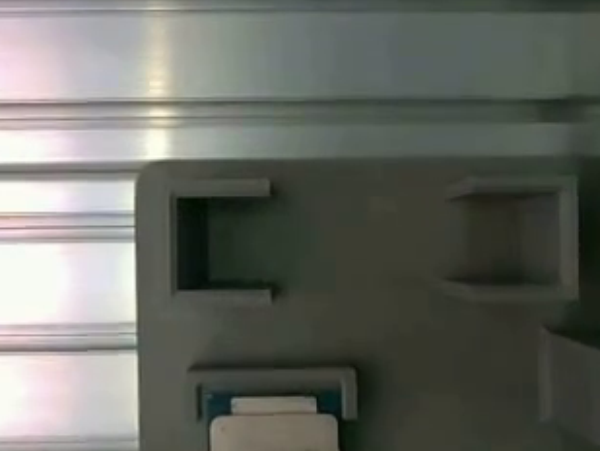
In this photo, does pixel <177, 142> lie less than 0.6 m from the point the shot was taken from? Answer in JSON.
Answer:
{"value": true}
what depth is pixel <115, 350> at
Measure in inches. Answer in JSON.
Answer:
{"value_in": 10.7}
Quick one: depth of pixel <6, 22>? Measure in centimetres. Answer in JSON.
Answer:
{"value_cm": 27.1}
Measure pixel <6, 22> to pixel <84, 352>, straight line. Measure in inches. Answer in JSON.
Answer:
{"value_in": 4.7}
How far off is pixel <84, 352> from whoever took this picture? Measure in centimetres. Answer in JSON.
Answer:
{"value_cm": 27.1}
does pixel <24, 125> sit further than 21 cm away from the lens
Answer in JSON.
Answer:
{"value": true}
